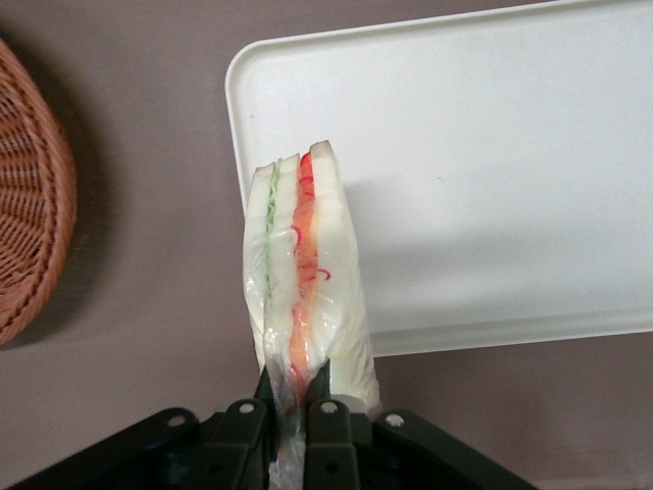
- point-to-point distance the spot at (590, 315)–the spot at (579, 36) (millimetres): 227
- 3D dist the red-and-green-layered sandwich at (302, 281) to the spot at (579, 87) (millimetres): 286
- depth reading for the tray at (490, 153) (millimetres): 318
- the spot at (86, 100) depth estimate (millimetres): 321
